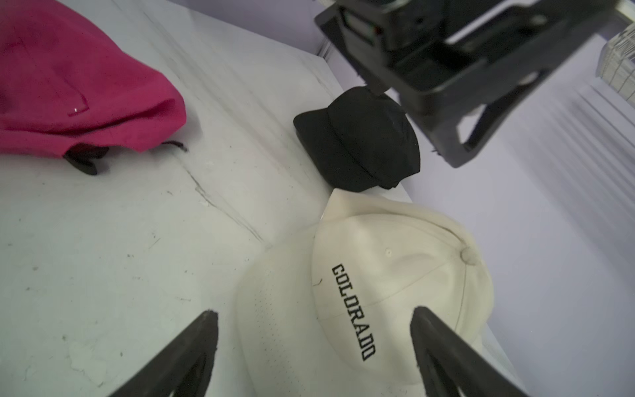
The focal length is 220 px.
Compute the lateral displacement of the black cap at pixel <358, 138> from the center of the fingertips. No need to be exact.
74 mm right

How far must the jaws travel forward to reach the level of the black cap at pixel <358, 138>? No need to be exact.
325 mm

